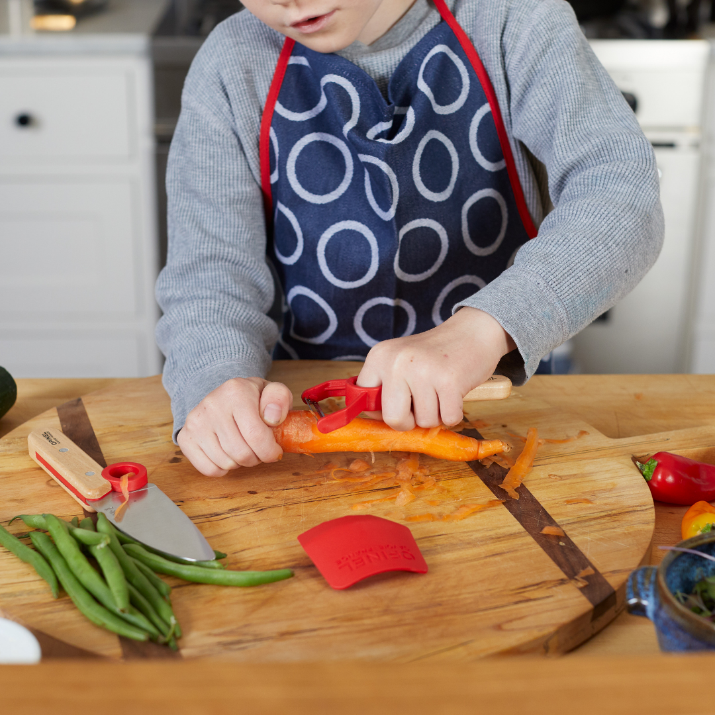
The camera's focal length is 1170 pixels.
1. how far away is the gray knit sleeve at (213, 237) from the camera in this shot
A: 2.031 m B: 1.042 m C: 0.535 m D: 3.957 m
B
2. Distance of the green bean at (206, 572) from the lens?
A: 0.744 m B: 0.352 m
A
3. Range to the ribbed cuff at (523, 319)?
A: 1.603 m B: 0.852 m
B
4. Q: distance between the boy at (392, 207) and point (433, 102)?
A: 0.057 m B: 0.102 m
B
